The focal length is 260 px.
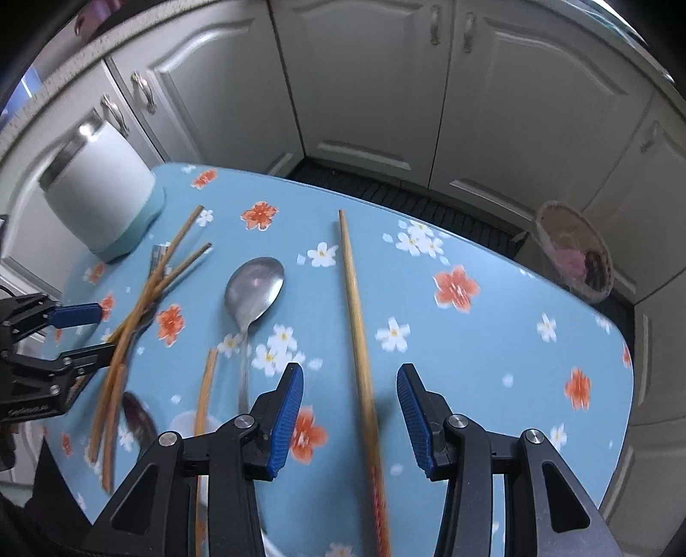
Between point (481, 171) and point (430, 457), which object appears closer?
point (430, 457)

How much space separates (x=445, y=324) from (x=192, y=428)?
15.6 centimetres

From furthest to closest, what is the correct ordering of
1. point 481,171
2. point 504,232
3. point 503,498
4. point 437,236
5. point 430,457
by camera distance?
1. point 504,232
2. point 481,171
3. point 437,236
4. point 503,498
5. point 430,457

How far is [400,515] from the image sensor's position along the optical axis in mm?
105

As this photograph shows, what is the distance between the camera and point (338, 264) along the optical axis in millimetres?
163

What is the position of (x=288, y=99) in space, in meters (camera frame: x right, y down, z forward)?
(-0.175, -0.633, 0.625)

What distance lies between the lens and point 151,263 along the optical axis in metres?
0.177

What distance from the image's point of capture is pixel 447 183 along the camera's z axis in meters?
0.697

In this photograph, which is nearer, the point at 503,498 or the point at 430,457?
the point at 430,457

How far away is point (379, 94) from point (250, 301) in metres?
0.672

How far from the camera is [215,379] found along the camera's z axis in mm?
141

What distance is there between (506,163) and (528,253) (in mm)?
246

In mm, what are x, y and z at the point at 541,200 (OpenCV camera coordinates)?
(545, -288, 544)

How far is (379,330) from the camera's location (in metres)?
0.146

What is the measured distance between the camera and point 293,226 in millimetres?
178

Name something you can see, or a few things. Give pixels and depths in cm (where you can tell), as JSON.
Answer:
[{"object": "round woven stool", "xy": [575, 253]}, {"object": "single chopstick", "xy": [356, 309], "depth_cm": 14.5}, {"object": "steel spoon", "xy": [253, 287], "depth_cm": 15.4}, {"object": "small blue flowered table", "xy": [493, 343], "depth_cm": 13.7}]

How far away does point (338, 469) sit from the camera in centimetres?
11.9

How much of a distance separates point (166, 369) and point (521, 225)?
2.873ft
